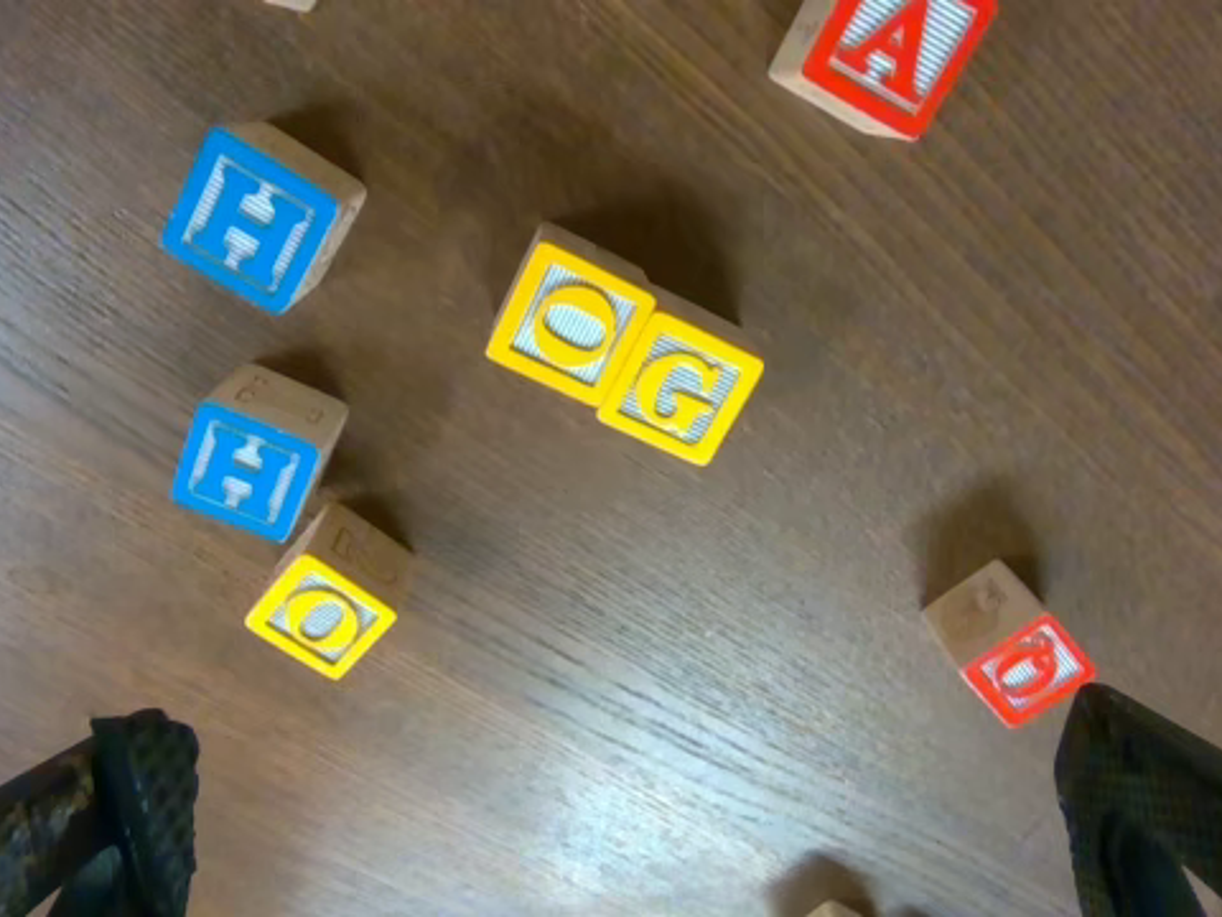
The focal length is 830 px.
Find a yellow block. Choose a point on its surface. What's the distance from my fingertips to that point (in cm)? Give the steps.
Where the fingertips would meet: pixel (592, 753), depth: about 9.5 cm
Yellow block: pixel (688, 378), depth: about 19.8 cm
Forward = object depth - fingertip depth = 19.8 - 9.5 = 10.3 cm
Right of the fingertips: about 2.2 cm
Down from the fingertips: about -5.3 cm
Straight-line distance = sqrt(forward^2 + right^2 + down^2) = sqrt(10.3^2 + 2.2^2 + (-5.3)^2) = 11.8 cm
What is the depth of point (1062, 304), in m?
0.225
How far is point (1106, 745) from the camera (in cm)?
8.0
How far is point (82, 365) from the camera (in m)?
0.223
